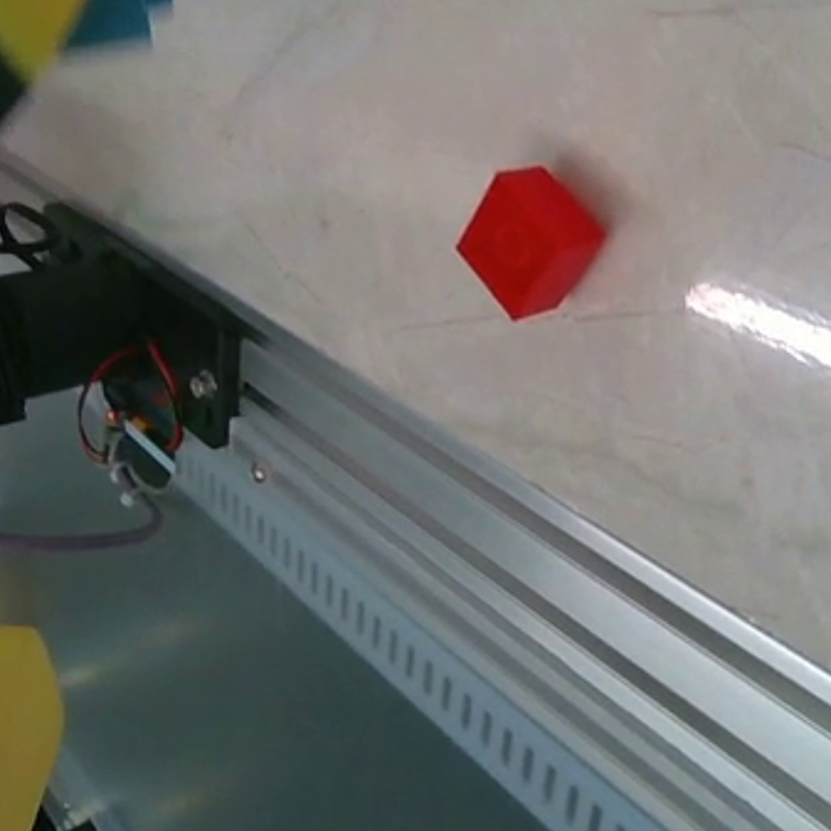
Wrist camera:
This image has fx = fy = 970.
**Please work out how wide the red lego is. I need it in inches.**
1.5 inches.

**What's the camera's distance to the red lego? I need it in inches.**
10.8 inches.

